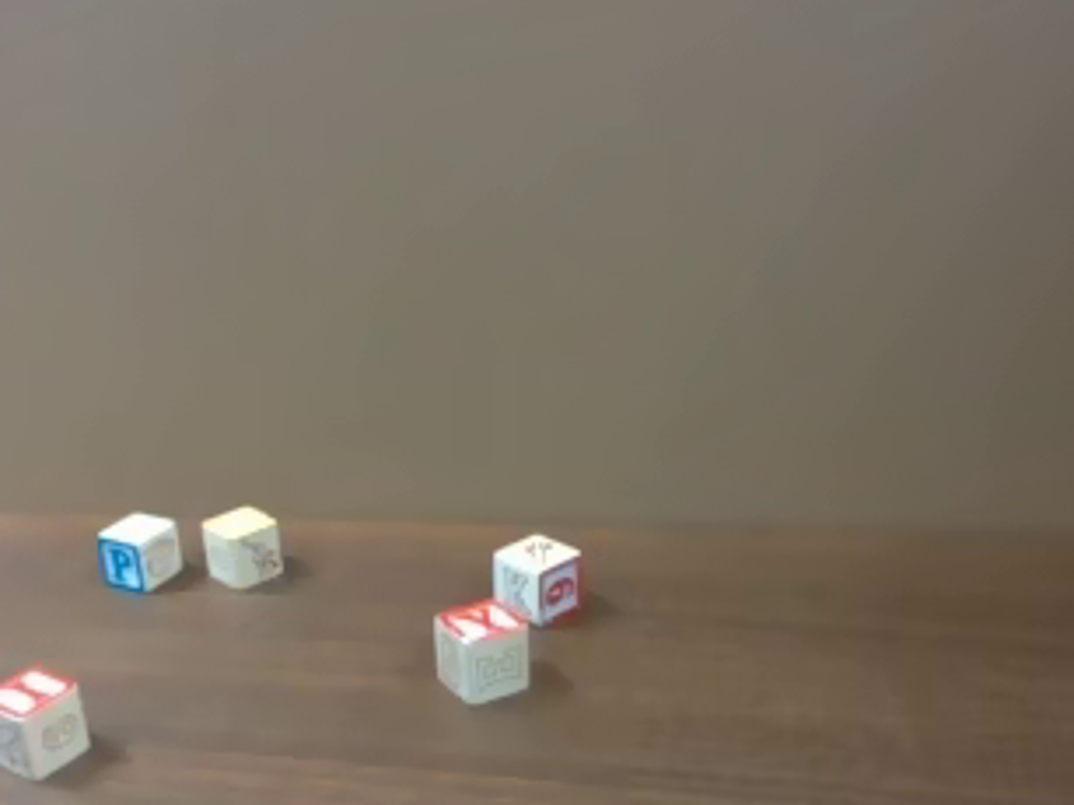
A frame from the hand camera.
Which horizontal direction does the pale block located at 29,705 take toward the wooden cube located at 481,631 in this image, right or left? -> right
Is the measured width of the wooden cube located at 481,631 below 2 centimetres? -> no
